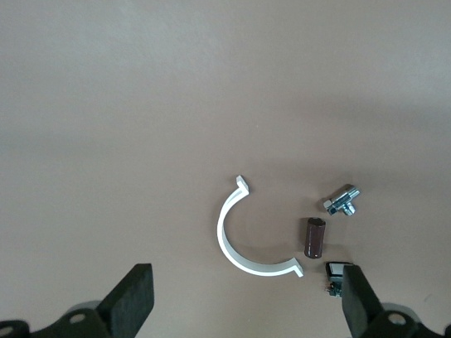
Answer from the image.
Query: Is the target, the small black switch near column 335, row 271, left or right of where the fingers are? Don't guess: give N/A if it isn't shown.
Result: right
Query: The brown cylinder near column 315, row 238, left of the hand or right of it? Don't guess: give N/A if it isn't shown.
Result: right
